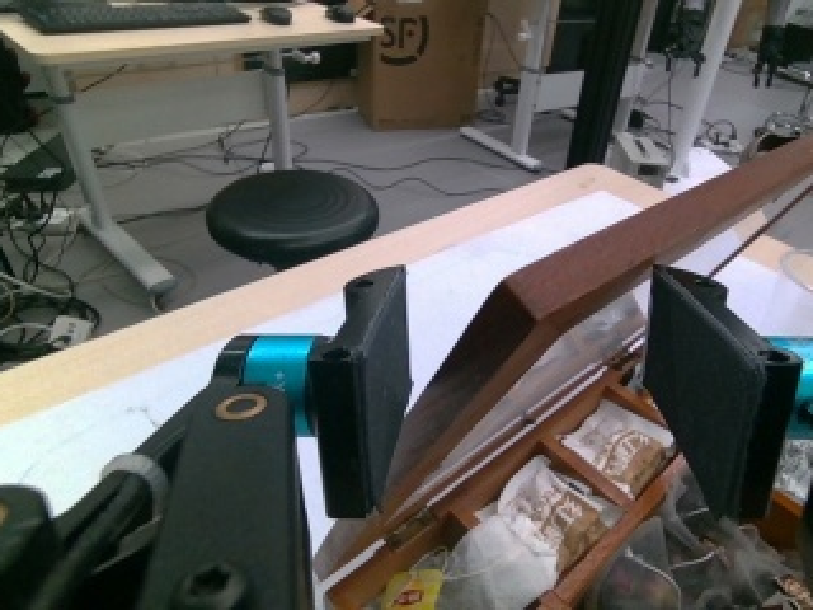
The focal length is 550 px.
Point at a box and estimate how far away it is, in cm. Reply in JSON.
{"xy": [417, 67], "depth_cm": 247.3}
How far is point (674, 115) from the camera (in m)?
2.995
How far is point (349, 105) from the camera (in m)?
2.757
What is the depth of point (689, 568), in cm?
24.8
